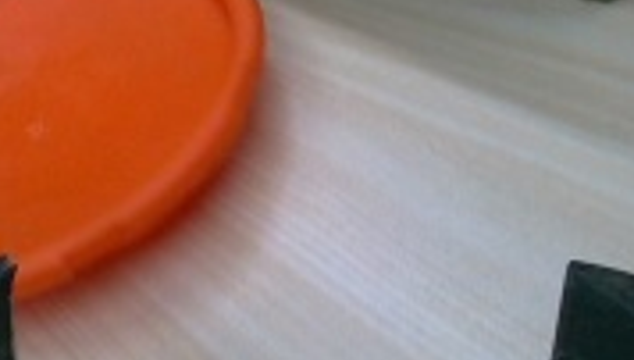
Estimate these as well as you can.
At what distance from the camera does the disc @ (30, 112) appear? (in metres) Format: JSON
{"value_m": 0.233}

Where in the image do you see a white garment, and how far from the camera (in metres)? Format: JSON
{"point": null, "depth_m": null}

Along the viewing direction, how far away is pixel (507, 247)? (in metres) Format: JSON
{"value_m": 0.179}

Using depth, how far is pixel (464, 333) from pixel (493, 115)? (in metres) Format: JSON
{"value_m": 0.062}

